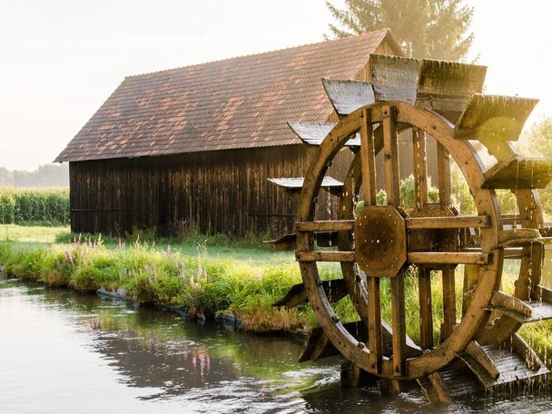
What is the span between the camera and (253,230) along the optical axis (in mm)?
19335

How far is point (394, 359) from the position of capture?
22.4 ft

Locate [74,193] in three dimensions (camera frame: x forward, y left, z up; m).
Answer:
(25.49, 6.30, 0.41)

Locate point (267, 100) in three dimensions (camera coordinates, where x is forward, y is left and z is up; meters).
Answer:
(20.24, 0.21, 2.69)

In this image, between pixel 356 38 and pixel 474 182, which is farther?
pixel 356 38

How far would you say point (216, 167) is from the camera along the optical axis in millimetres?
20491

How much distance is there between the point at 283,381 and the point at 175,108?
16.3 meters

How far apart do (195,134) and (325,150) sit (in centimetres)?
1377

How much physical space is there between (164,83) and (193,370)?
1783cm

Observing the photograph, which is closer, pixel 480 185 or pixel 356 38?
pixel 480 185

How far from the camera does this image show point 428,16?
31.1 m

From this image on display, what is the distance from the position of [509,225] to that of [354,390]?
7.13 ft

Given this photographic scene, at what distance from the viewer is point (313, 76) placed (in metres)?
19.7

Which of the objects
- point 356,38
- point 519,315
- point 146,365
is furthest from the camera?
point 356,38

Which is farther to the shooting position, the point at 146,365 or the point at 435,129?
the point at 146,365

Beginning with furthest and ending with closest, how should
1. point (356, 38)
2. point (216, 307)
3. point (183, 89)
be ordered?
point (183, 89)
point (356, 38)
point (216, 307)

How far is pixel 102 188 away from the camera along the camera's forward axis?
79.8ft

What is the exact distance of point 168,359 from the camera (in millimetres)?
9287

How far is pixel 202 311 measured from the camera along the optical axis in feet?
38.2

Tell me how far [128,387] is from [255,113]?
41.6ft

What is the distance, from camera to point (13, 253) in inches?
745

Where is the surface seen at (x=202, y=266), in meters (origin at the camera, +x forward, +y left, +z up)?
(12.48, 1.13, -0.92)

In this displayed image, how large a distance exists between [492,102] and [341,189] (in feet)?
8.19
